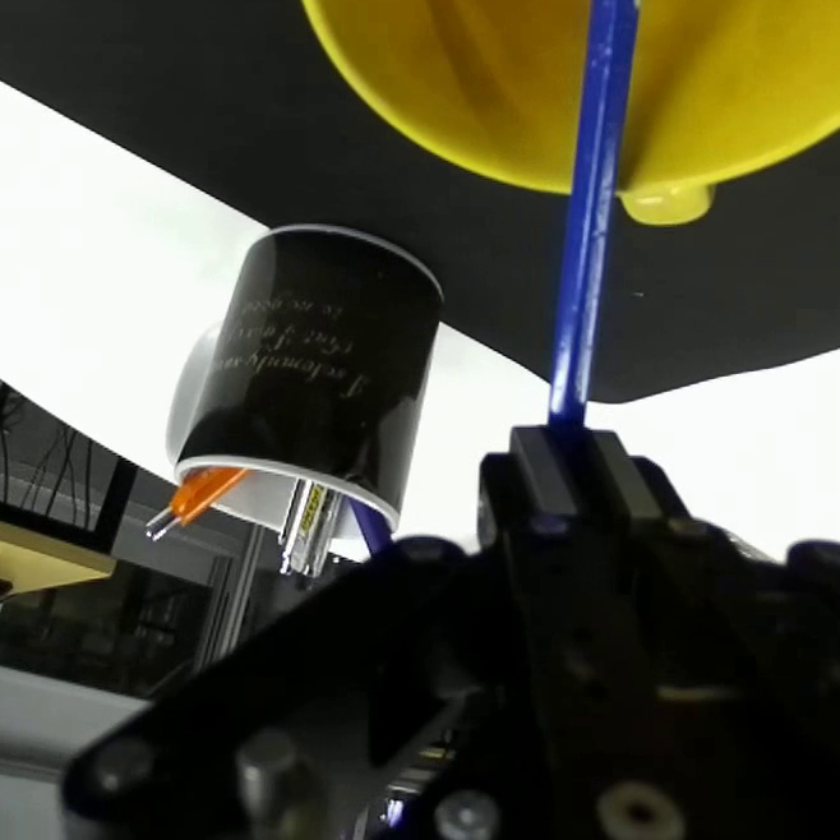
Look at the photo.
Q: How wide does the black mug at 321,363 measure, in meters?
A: 0.081 m
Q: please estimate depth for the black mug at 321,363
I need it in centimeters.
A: 31.4 cm
